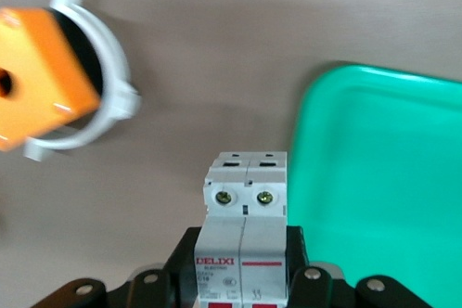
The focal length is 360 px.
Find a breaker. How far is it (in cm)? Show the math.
Pixel: (240, 247)
Opposite edges: (196, 244), (286, 243)
Apparent size = √((286 - 196)² + (244 - 243)²) = 90 px
Real size ≈ 3.5 cm
Depth = focal length · real size / apparent size = 360 · 3.5 / 90 = 14.0 cm
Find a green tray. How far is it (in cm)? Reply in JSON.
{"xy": [424, 178], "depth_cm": 29.2}
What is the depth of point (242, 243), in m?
0.14
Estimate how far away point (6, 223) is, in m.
0.35
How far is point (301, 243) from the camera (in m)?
0.14
